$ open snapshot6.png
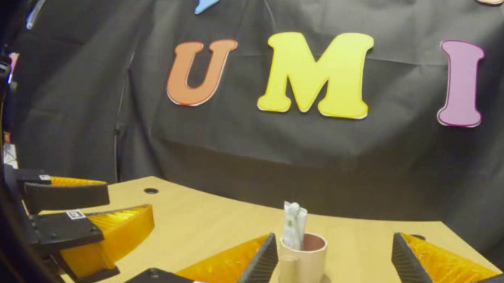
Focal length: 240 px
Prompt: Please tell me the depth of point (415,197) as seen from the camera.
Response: 56.3 cm from the camera.

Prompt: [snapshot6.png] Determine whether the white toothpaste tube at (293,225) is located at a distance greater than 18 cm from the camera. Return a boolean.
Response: true

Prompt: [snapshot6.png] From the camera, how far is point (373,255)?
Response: Maybe 43.1 cm.

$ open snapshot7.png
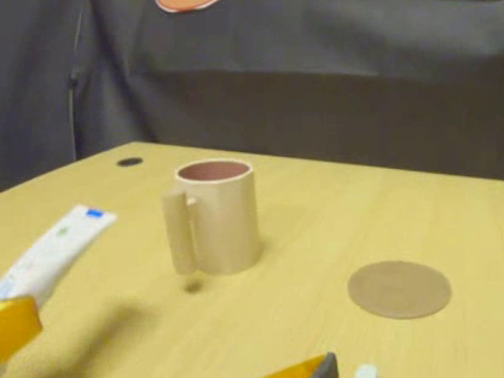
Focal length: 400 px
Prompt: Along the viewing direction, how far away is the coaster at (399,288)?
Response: Looks like 31.6 cm.

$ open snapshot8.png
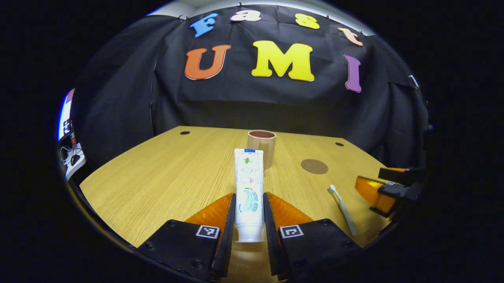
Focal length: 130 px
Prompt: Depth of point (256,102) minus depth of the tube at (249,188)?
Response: Point (256,102) sits 47.3 cm further back.

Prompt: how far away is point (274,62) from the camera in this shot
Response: 50.6 cm or so.

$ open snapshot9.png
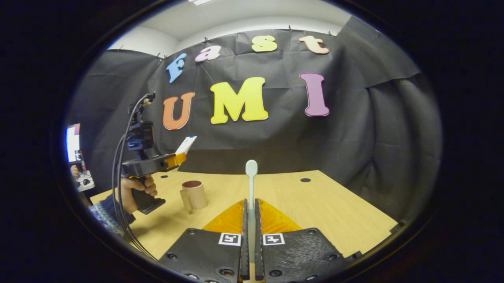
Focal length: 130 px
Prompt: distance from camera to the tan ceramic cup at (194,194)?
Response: Roughly 34.9 cm from the viewpoint.

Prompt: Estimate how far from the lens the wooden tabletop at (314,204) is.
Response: It's roughly 35.3 cm from the lens.

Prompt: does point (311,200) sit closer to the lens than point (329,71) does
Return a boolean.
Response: true

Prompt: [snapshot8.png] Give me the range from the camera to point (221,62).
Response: The camera is 52.3 cm from point (221,62).

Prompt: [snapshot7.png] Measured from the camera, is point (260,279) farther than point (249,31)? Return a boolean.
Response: false

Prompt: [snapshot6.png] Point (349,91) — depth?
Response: Point (349,91) sits about 63.8 cm away.

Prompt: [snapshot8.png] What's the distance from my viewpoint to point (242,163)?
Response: The camera is 15.4 cm from point (242,163).

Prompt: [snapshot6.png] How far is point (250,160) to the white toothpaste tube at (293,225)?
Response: Just about 47.0 cm.

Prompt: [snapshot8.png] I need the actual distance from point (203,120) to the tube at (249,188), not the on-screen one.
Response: Around 63.2 cm.

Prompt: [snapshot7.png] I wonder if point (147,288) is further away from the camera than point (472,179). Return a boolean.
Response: false

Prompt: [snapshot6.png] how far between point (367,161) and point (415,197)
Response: Best guess: 20.6 cm.

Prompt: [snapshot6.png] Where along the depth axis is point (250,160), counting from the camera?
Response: Maybe 77.6 cm.

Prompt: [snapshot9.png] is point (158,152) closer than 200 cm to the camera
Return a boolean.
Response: true

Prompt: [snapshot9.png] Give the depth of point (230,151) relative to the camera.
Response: Maybe 73.9 cm.

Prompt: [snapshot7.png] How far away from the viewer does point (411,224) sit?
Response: That's 44.9 cm.

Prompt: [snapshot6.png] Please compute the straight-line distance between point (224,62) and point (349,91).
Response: I get 49.6 cm.

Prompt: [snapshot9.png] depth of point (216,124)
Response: About 74.5 cm from the camera.

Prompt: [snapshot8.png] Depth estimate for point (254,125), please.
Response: That's 66.6 cm.

